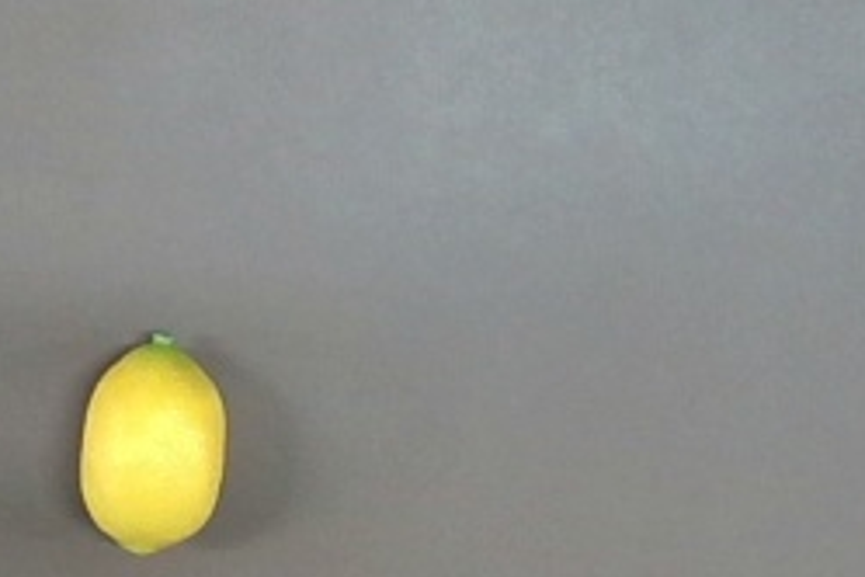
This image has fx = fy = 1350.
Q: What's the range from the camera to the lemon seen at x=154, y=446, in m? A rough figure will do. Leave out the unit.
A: 0.54
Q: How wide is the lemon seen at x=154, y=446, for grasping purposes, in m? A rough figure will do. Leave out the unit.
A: 0.06
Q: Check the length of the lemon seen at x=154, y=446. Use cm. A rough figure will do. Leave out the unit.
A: 9
